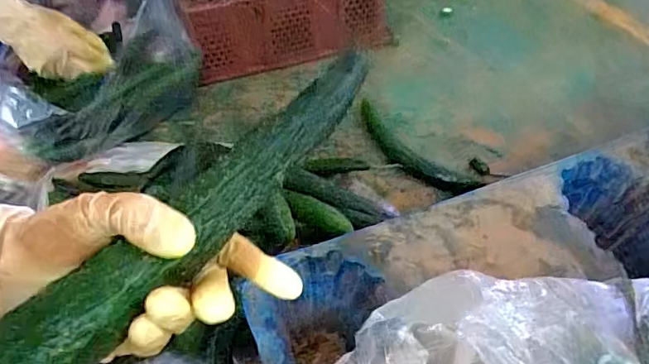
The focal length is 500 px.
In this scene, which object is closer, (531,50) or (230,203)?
(230,203)

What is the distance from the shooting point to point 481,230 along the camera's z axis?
61.9cm

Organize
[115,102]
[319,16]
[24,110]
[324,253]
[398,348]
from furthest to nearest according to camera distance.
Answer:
[319,16] > [115,102] > [24,110] > [324,253] > [398,348]

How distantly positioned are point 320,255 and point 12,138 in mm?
510

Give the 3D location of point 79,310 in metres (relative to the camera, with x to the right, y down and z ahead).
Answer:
(-0.104, 0.055, 0.213)

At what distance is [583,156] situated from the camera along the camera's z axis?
2.287 feet

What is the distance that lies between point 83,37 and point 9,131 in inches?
7.48

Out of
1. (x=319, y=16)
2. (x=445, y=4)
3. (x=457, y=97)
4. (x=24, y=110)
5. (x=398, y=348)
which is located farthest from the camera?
(x=445, y=4)

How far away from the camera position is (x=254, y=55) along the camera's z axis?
42.86 inches

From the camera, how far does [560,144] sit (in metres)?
0.925

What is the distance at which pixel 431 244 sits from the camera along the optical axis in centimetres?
60.3

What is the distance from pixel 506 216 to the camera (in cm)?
63.5

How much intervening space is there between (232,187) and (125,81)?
734 millimetres

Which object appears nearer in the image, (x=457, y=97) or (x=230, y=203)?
(x=230, y=203)

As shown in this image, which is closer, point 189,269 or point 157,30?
point 189,269

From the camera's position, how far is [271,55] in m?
1.105

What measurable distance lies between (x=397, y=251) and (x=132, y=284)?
16.37 inches

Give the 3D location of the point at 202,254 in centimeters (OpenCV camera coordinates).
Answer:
(-6.1, 3.6, 24.8)

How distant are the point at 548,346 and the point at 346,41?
37.28 inches

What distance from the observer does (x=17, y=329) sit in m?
0.209

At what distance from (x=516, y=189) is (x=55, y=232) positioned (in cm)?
56.2

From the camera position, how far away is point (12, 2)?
621 millimetres

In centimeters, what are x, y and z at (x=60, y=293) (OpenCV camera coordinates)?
(-11.6, 4.9, 22.0)
